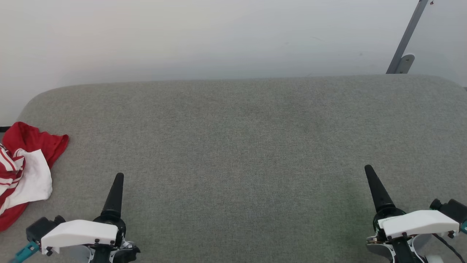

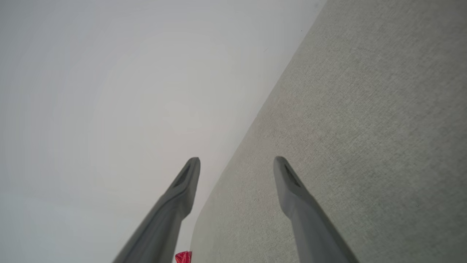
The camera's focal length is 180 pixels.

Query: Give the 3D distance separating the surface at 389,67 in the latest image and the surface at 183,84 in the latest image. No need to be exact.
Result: ~51 centimetres
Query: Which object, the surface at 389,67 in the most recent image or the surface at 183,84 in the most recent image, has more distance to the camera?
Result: The surface at 183,84 in the most recent image
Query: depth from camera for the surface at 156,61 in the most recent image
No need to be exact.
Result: ~53 centimetres
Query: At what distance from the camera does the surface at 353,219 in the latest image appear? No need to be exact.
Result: ~15 centimetres
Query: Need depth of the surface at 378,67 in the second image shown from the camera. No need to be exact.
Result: ~17 centimetres
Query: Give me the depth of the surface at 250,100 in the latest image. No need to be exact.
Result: ~61 centimetres
